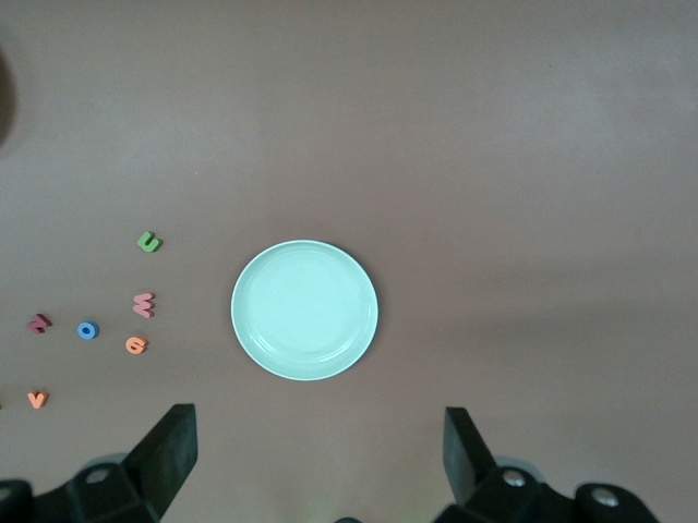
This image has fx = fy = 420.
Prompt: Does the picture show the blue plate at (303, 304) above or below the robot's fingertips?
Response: above

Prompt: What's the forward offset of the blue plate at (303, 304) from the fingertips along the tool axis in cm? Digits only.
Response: 42.5

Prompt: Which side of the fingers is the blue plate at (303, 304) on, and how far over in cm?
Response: 5.2 left

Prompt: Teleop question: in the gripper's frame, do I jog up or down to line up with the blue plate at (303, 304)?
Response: down

